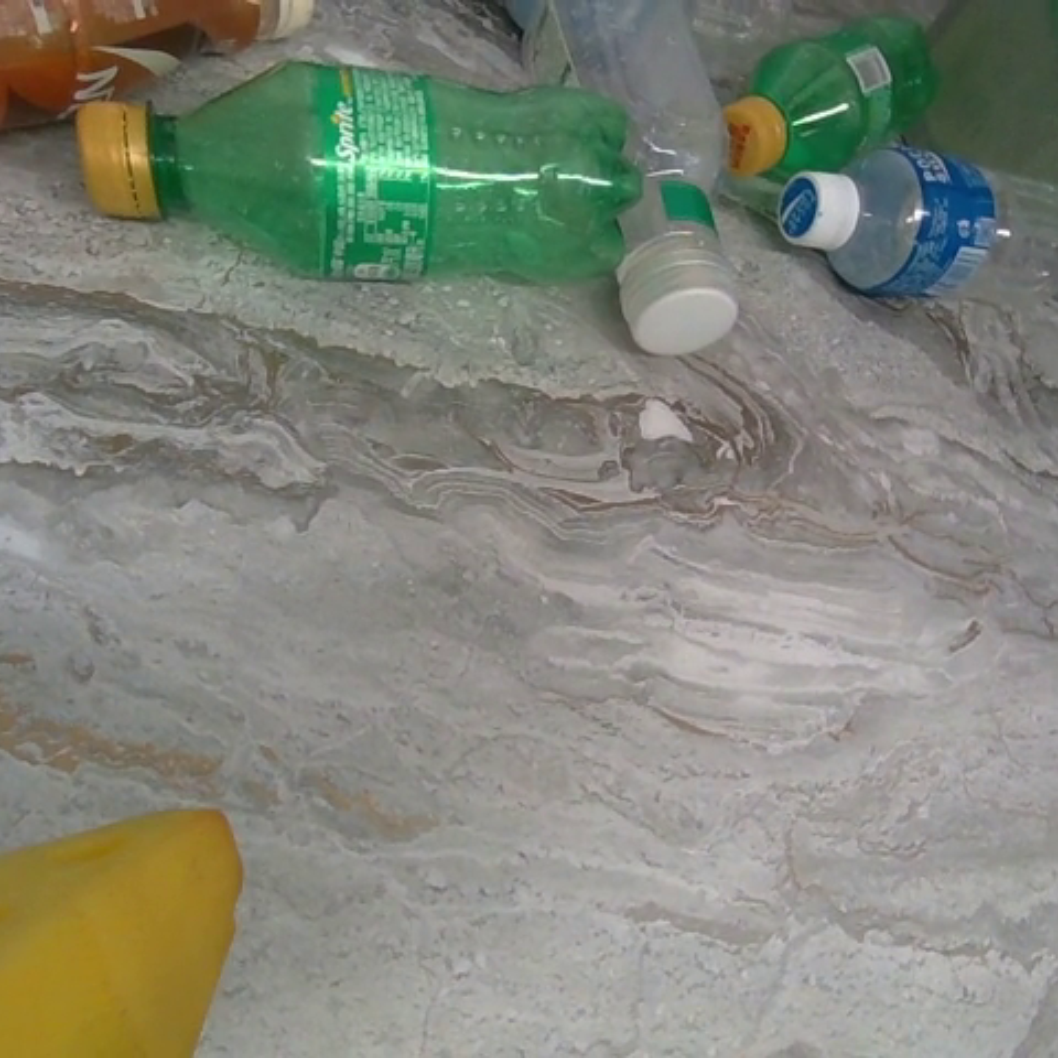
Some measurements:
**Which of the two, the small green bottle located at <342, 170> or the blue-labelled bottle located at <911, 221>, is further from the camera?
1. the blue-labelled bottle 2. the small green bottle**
1

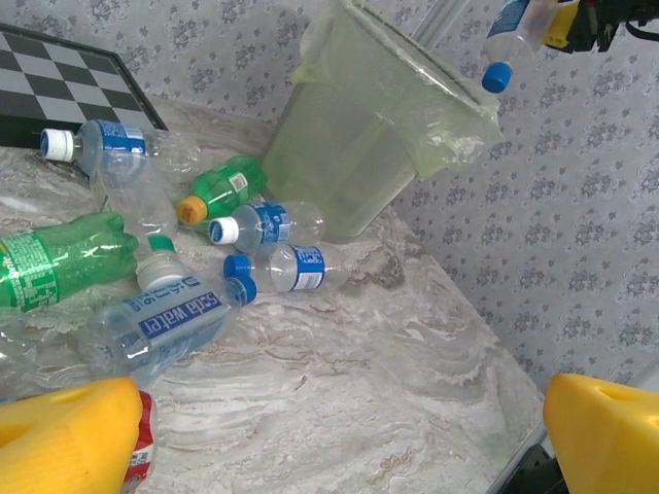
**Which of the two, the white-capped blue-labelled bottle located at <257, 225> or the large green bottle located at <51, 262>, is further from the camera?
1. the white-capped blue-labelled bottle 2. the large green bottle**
1

